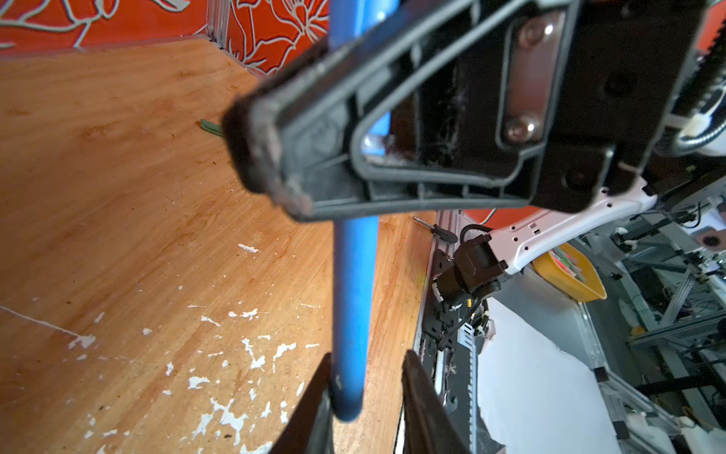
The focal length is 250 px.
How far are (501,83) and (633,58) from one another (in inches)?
1.25

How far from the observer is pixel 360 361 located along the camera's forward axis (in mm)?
73

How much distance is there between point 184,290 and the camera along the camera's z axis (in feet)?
1.000

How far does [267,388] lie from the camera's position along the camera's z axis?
0.290 m

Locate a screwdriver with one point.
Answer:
(435,230)

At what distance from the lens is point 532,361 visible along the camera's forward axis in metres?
0.534

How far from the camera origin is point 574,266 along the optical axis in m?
0.823

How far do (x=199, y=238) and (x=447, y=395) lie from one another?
421 millimetres

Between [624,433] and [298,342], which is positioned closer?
[298,342]

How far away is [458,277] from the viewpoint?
0.458 metres

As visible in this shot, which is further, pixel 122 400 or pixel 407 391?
pixel 122 400

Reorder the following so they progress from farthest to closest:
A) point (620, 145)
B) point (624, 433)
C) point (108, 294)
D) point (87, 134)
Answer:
point (624, 433) > point (87, 134) > point (108, 294) > point (620, 145)

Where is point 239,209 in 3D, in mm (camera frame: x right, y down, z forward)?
(-204, -13, 402)

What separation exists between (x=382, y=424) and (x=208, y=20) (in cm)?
89.4

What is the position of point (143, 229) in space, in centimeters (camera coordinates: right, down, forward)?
(-28.4, 1.4, 32.0)

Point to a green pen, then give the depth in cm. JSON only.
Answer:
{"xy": [210, 127], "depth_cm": 46.1}

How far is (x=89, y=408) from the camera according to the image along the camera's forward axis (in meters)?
0.222

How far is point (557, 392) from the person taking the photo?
0.517m
